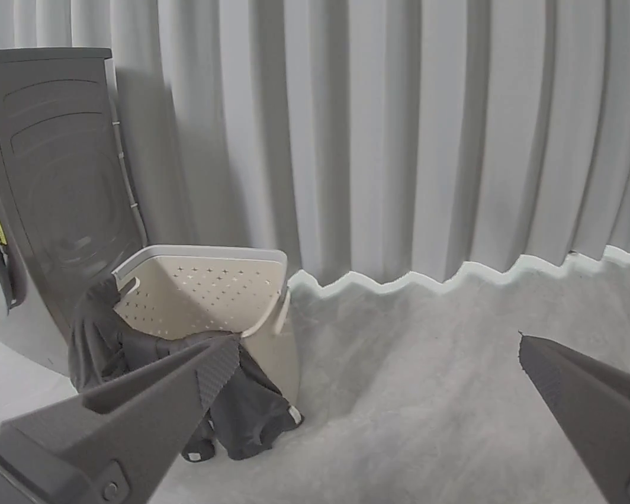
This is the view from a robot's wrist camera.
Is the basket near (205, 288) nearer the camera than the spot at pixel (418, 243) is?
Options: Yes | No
Yes
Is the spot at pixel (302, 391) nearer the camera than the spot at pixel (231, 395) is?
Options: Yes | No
No
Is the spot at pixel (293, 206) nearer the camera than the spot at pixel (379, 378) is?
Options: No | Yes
No
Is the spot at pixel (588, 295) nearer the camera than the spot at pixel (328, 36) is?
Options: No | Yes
No
